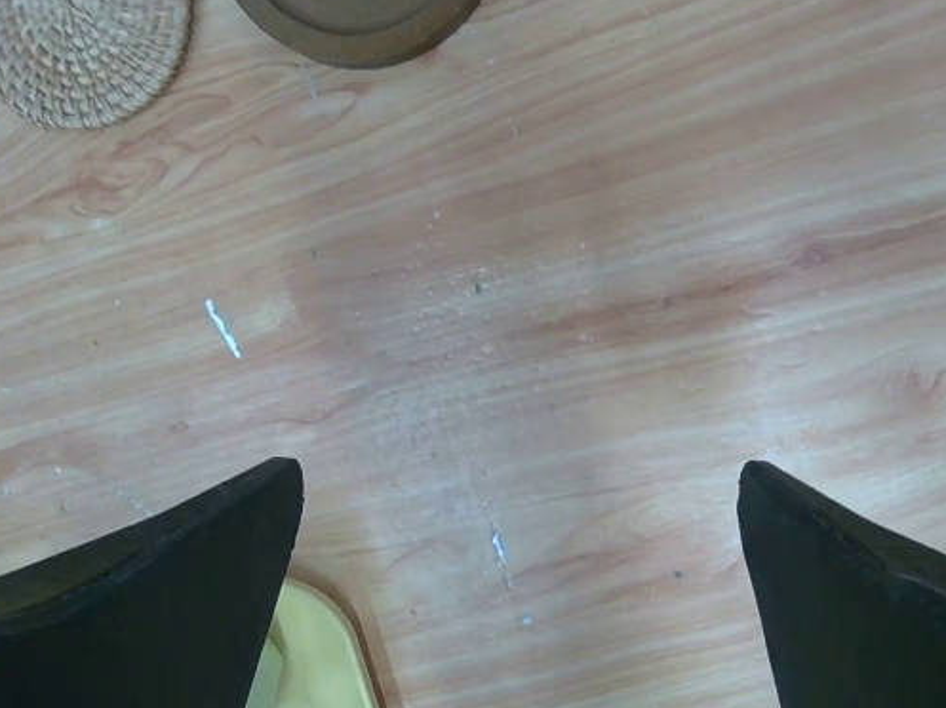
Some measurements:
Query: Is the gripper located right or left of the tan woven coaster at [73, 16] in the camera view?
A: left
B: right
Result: B
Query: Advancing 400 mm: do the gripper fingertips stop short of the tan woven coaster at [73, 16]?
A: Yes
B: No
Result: B
